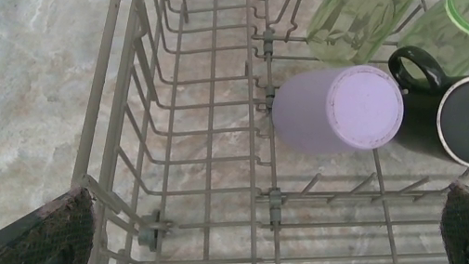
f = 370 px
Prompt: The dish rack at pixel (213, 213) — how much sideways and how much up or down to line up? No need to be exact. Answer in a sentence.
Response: Move 5 cm to the left and 21 cm down.

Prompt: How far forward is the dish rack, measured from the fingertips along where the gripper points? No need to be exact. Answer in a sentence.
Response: I'd say 19 cm.

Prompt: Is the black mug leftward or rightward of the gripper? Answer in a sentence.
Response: That's right.

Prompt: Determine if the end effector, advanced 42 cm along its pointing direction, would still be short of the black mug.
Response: No

